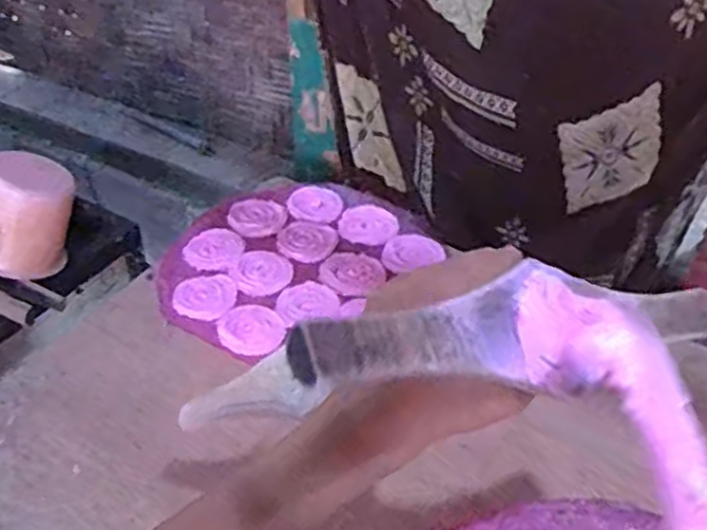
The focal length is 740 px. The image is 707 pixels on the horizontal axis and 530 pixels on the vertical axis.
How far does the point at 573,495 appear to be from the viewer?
681 millimetres

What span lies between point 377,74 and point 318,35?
105 millimetres

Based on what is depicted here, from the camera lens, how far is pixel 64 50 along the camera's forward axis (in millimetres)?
1481

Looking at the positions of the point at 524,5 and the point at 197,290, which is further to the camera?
the point at 197,290

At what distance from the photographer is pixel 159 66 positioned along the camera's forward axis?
130.2 centimetres

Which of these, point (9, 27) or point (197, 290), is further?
point (9, 27)

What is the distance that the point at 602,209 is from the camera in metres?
0.816

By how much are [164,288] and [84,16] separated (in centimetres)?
80.0

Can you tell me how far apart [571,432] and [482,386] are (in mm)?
390

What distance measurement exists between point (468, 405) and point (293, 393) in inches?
5.40

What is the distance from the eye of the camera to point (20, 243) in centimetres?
93.0

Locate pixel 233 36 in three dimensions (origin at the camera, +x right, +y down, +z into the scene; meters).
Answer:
(-0.197, -0.374, 1.203)

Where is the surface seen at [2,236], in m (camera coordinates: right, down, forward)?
(-0.443, -0.036, 0.899)

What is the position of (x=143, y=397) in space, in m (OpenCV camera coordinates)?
(-0.208, 0.132, 0.719)

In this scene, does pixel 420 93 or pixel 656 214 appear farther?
pixel 420 93

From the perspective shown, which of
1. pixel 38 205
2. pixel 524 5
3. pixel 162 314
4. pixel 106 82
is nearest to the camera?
pixel 524 5

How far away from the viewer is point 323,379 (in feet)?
0.959

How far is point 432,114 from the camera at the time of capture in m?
0.878

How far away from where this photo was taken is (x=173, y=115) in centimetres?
135.5

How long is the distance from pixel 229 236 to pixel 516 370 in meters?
0.623

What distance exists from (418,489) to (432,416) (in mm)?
308

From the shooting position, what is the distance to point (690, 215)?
0.776 meters

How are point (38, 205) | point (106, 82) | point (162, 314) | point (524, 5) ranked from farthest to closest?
point (106, 82) > point (38, 205) > point (162, 314) > point (524, 5)
